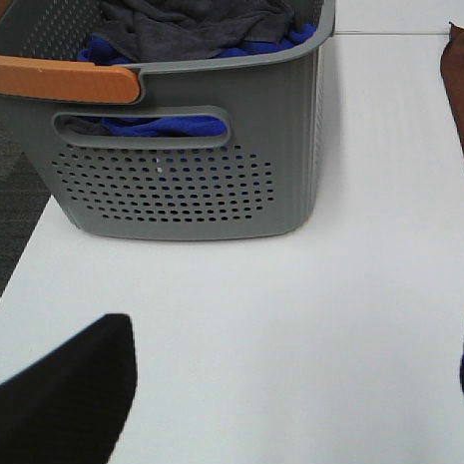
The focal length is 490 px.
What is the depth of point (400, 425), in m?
0.34
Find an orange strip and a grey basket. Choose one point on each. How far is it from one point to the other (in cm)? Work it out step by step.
Orange strip: pixel (11, 75), depth: about 30.3 cm
Grey basket: pixel (243, 184), depth: about 38.8 cm
Difference across the image: about 14.5 cm
Depth difference = 38.8 - 30.3 = 8.5 cm
Straight-line distance = sqrt(difference across the image^2 + depth difference^2) = sqrt(14.5^2 + 8.5^2) = 16.8 cm
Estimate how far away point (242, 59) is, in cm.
30.2
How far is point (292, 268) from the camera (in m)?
0.43
